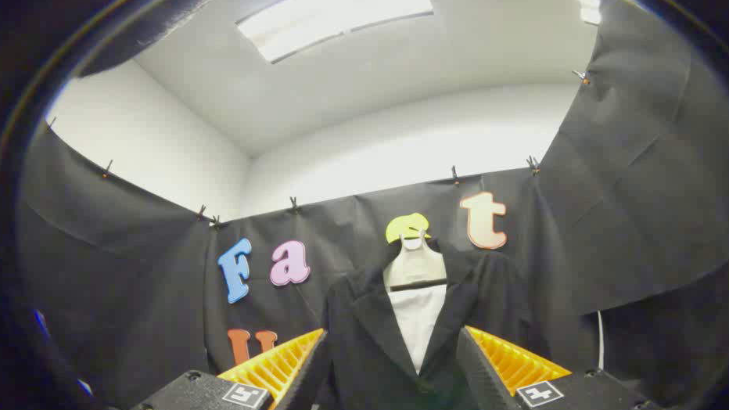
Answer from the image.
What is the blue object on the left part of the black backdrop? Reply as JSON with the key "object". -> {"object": "letter F"}
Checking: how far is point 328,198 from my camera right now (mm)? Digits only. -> 1233
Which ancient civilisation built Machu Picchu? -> Machu Picchu was built by the Inca.
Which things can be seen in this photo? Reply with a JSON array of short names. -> ["dark jacket", "white shirt or cloth inside the jacket", "colourful letters", "black cloth backdrop", "clips", "ceiling light", "gripper fingers"]
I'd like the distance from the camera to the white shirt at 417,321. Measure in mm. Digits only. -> 403
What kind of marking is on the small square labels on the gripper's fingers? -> The labels have black-and-white markings.
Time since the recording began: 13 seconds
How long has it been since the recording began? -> 13 seconds
